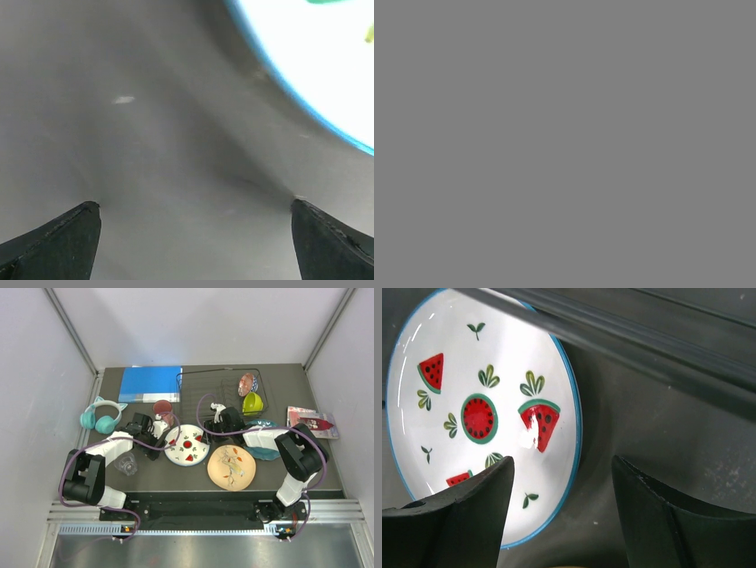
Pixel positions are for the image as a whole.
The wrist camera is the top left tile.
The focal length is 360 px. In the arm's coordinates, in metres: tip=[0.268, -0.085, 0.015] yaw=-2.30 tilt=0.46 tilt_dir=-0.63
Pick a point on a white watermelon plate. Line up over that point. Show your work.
White watermelon plate: pixel (368, 46)
Going straight down, the gripper lands at: (194, 205)
Error right in the picture ≈ 0.060 m
Error up in the picture ≈ 0.065 m
Picture right, in the arm's axes = (cos(yaw), sin(yaw)) = (cos(-2.30), sin(-2.30)) = (-0.666, -0.746)
Picture up, in the arm's axes = (-sin(yaw), cos(yaw)) = (0.746, -0.666)
Move = error right × picture right + error up × picture up = 0.060 × (-0.666, -0.746) + 0.065 × (0.746, -0.666) = (0.009, -0.088) m
Target = tip + move = (0.268, -0.085) + (0.009, -0.088) = (0.277, -0.173) m
Length of the move = √(0.009² + (-0.088)²) = 0.088 m
Already lined up (within 0.02 m)? 0.088 ≥ 0.02, so no
